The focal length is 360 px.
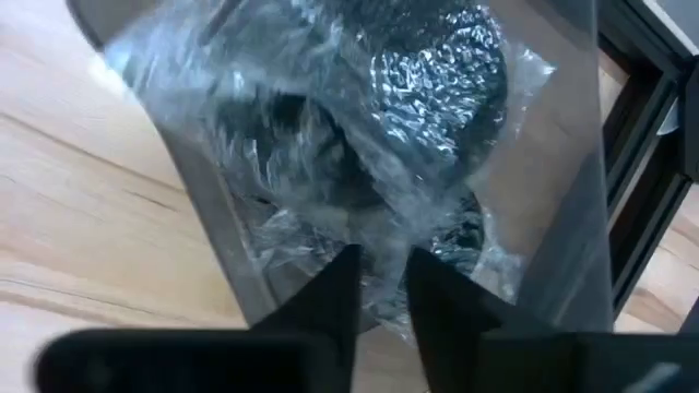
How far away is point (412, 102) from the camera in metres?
0.127

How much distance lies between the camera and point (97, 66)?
0.471ft

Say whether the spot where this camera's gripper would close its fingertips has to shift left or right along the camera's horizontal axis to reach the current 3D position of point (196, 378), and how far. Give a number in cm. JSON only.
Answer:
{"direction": "left", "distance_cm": 2.6}

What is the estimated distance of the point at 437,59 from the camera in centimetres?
12.6

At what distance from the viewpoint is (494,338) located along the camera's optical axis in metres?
0.055

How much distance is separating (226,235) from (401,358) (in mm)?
135

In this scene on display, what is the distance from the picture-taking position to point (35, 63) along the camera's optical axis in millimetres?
138

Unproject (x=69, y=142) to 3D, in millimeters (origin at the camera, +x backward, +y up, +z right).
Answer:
(-146, 23, -117)

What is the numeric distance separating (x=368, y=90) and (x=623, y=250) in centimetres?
24.4

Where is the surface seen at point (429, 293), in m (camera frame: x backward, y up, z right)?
(-0.080, -0.021, 0.018)

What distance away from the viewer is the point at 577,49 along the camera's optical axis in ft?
0.690

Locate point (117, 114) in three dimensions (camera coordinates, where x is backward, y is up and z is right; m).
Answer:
(-0.149, 0.035, -0.099)

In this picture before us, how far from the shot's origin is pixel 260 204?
127 millimetres

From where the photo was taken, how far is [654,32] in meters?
0.212

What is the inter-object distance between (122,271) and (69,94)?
79 mm

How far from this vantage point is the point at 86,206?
0.153m

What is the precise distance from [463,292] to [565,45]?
0.201m

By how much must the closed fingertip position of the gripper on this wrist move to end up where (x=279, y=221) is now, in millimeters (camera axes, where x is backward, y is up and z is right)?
(-20, 10, -36)

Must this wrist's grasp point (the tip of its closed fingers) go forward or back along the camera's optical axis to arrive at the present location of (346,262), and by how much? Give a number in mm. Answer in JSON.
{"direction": "back", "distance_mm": 19}

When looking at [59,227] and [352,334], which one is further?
[59,227]

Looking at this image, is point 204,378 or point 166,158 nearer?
point 204,378

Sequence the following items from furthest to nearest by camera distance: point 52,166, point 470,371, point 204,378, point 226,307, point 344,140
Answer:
point 226,307 → point 52,166 → point 344,140 → point 470,371 → point 204,378

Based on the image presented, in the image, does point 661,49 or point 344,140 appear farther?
point 661,49

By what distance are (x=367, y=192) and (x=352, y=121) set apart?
0.084 ft

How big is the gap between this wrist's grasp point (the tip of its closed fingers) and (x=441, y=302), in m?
0.037

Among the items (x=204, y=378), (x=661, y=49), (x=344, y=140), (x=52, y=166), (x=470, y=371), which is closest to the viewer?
(x=204, y=378)

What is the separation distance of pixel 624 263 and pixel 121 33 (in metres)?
0.329
